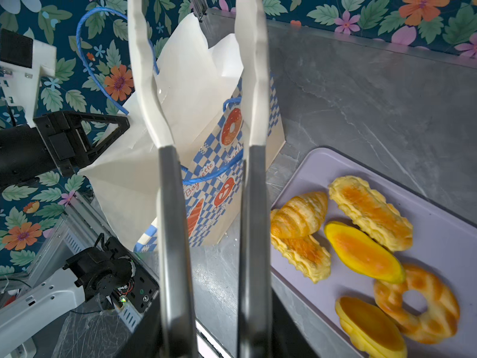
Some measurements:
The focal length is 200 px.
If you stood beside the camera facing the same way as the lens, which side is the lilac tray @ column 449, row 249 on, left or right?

right

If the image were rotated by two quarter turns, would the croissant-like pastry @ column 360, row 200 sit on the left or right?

left

